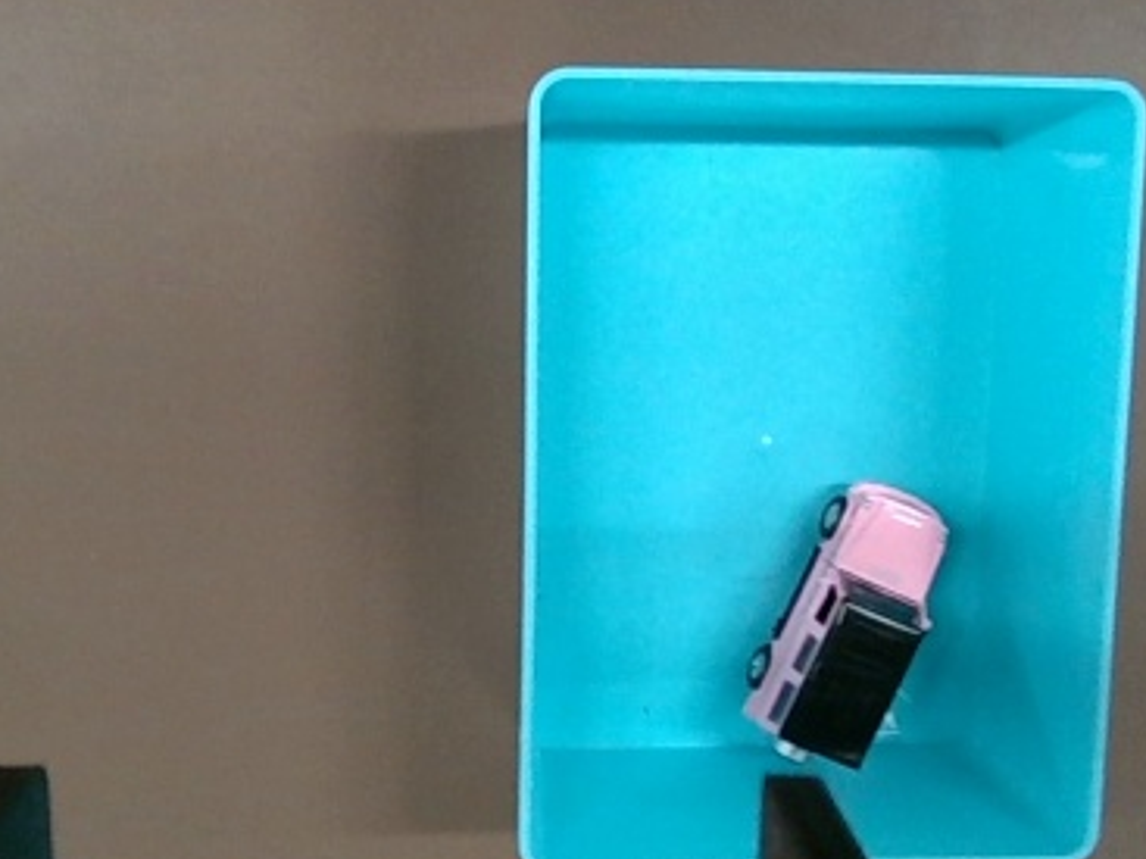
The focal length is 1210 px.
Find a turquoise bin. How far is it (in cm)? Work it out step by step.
Location: (807, 285)
Edges: (530, 471), (1123, 481)
Apparent size = sqrt((1123 - 530)^2 + (481 - 471)^2) = 593 px
Actual size: about 24.6 cm
Depth = focal length * actual size / apparent size = 1210 * 24.6 / 593 = 50.2 cm
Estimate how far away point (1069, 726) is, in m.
0.500
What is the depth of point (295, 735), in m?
0.558
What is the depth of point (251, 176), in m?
0.538
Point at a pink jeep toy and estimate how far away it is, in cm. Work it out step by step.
Location: (854, 623)
Edges: (786, 754), (912, 496)
Apparent size = sqrt((912 - 786)^2 + (754 - 496)^2) = 287 px
Actual size: about 12.7 cm
Depth = focal length * actual size / apparent size = 1210 * 12.7 / 287 = 53.5 cm
